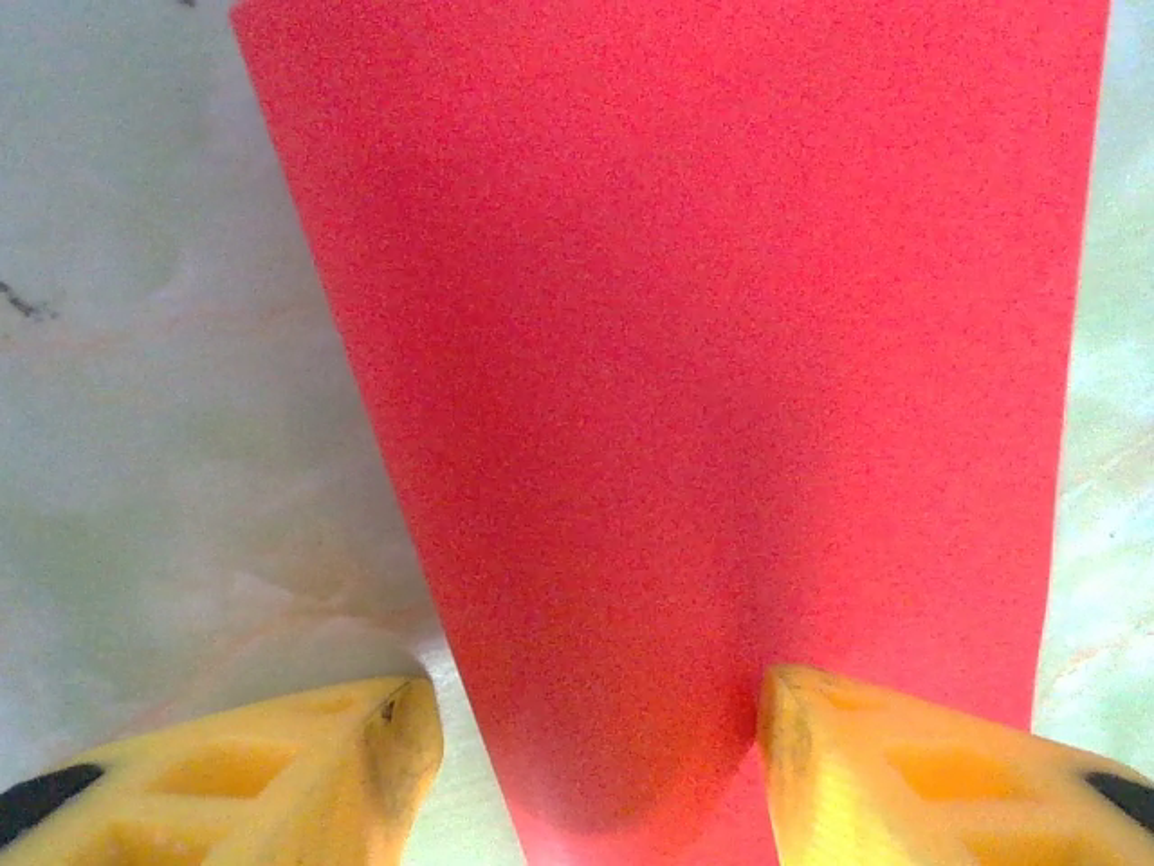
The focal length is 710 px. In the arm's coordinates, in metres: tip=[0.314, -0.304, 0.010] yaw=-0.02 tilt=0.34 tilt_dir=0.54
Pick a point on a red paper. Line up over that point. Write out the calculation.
Red paper: pixel (722, 361)
Where the gripper would land: (585, 654)
Gap right in the picture ≈ 0.015 m
Gap up in the picture ≈ 0.039 m
Picture right, in the arm's axes = (cos(yaw), sin(yaw)) = (cos(-0.02), sin(-0.02)) = (1.000, -0.020)
Picture up, in the arm's axes = (-sin(yaw), cos(yaw)) = (0.020, 1.000)
Move = gap right × picture right + gap up × picture up = 0.015 × (1.000, -0.020) + 0.039 × (0.020, 1.000) = (0.016, 0.039) m
Target = tip + move = (0.314, -0.304) + (0.016, 0.039) = (0.330, -0.265) m
Length of the move = √(0.016² + 0.039²) = 0.042 m
Lined up before moving (within 0.02 m)? 0.042 ≥ 0.02, so no
